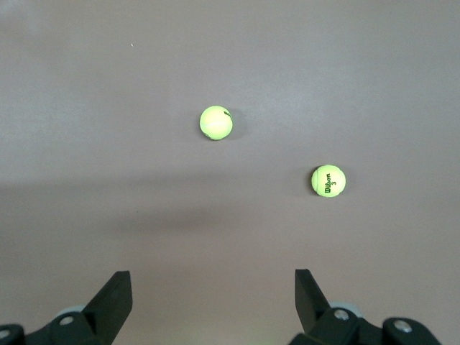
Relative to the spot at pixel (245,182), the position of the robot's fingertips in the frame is lower.
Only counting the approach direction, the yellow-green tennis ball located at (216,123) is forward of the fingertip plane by 15.7 in.
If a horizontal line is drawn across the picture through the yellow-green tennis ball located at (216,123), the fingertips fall below it.
